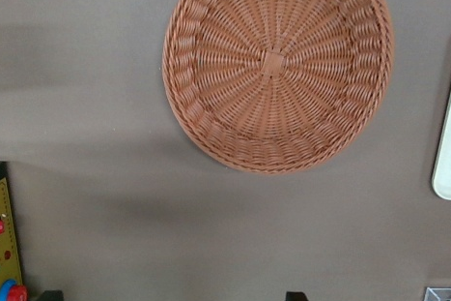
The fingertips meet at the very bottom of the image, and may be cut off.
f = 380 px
The basket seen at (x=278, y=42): how do the jaws need to move on all three axes to get there?
(A) right by 114mm, down by 176mm, forward by 381mm (B) right by 114mm, up by 176mm, forward by 381mm (C) left by 114mm, up by 176mm, forward by 381mm (D) left by 114mm, down by 176mm, forward by 381mm

B

